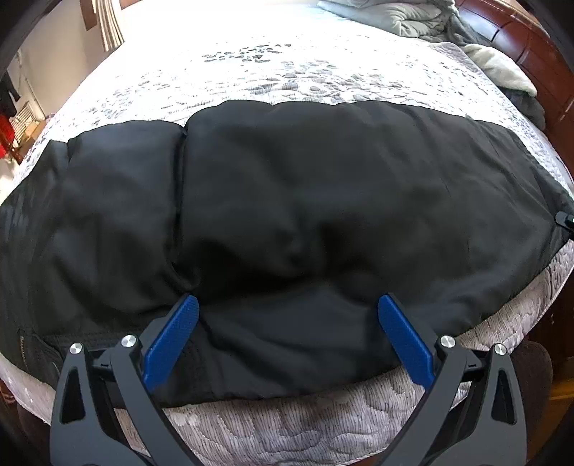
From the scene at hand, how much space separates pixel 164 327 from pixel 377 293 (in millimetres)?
102

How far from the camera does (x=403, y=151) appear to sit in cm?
11.7

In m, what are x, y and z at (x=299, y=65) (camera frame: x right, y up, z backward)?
(0.017, 0.258, -0.259)

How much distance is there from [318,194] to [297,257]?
0.108 feet

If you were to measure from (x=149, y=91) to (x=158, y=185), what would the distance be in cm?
28.8

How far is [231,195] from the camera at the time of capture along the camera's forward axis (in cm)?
10.6

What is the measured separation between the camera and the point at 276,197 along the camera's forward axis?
0.351ft

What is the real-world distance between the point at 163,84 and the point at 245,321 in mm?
376

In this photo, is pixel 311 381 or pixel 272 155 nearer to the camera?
pixel 311 381

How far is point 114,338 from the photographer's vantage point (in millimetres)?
86

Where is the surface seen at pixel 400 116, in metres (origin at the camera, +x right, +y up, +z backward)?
(0.084, 0.090, -0.131)

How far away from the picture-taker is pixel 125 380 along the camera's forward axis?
42 millimetres

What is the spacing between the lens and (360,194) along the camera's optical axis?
0.107 m

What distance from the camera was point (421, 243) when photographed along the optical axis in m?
0.109

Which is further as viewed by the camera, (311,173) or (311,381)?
(311,173)

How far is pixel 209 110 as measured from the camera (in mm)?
129

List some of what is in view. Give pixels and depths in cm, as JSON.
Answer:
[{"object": "grey quilted bed", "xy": [272, 72], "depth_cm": 24.6}]
